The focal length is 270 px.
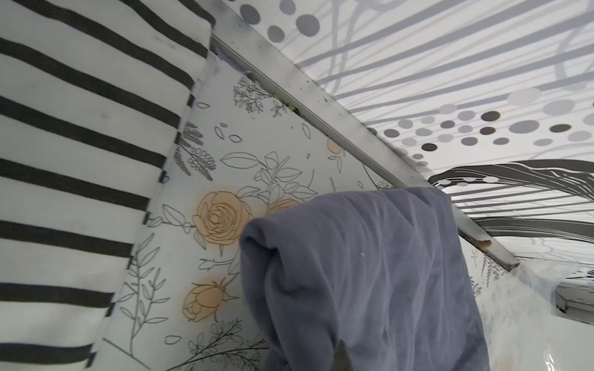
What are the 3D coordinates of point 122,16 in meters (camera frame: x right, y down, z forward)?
(-0.070, -0.064, 0.120)

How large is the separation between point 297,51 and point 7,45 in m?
0.113

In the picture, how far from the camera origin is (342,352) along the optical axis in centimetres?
8.3

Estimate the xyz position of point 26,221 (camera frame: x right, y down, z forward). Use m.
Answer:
(-0.092, 0.012, 0.100)

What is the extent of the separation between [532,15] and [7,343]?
0.226 m

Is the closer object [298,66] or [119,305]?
[119,305]

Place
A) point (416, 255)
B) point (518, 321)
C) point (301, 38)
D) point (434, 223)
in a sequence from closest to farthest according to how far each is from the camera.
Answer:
point (301, 38)
point (416, 255)
point (434, 223)
point (518, 321)

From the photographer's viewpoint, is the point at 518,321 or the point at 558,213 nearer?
the point at 558,213

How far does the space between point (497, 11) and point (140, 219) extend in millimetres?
171

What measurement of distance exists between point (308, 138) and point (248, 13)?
0.252 ft

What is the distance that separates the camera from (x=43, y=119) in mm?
104

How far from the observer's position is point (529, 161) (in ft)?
0.656

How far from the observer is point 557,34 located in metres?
0.115

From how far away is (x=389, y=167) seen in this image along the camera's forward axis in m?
0.228

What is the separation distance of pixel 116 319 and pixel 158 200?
4.9 centimetres

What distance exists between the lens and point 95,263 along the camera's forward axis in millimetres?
110

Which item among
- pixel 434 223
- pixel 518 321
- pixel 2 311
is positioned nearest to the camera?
pixel 2 311

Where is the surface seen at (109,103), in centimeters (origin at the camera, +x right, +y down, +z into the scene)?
(-7.3, -3.0, 11.5)

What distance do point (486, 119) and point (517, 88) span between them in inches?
1.16

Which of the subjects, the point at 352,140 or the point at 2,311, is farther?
the point at 352,140

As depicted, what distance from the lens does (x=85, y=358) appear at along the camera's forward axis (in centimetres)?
10.7

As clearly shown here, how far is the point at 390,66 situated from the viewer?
153 mm

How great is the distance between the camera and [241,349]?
14.8 cm
